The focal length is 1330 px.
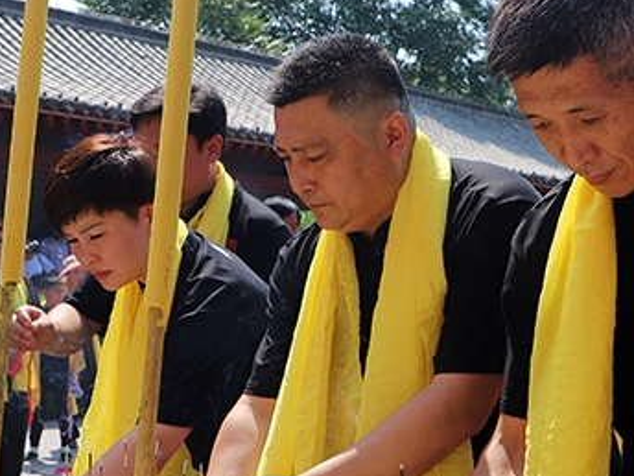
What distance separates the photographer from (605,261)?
2.09 metres

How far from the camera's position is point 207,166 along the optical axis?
3877 mm

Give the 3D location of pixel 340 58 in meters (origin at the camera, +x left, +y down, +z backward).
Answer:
(-0.04, -0.34, -2.55)

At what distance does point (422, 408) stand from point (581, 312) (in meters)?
0.41

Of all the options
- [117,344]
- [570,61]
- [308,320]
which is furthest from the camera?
[117,344]

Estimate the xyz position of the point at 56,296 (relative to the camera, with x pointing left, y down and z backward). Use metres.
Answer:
(1.85, 0.41, -9.69)

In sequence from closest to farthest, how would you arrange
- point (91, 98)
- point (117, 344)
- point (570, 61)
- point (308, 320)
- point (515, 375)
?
point (570, 61) < point (515, 375) < point (308, 320) < point (117, 344) < point (91, 98)

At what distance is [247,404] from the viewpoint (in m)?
2.84

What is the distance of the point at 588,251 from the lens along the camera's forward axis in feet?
6.88

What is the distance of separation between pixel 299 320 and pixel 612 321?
2.77 feet

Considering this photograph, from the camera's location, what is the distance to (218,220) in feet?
12.6

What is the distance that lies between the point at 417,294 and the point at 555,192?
14.7 inches

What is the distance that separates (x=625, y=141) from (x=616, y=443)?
0.57 metres

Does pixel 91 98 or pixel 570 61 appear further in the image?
pixel 91 98

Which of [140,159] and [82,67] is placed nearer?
[140,159]

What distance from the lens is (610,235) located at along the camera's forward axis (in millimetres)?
2116

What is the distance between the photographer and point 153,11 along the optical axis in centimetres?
3436

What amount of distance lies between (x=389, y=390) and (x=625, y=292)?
1.83 ft

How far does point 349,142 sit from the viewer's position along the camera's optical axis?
2.57 m

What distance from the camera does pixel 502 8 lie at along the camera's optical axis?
194cm

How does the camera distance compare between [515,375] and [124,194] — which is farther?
[124,194]

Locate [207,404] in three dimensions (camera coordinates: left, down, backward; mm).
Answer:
(238, 364, -2946)

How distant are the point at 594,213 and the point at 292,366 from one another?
829 mm
